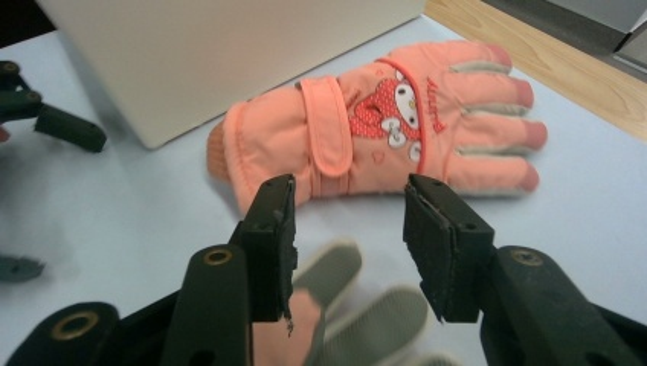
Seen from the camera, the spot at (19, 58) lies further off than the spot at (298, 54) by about 4.0 centimetres.
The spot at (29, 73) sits 28.9 centimetres from the camera.
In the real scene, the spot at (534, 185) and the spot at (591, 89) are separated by 17.0 centimetres, point to point.
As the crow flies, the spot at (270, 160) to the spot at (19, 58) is 29.2 centimetres.
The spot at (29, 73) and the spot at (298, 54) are 23.9 centimetres apart.
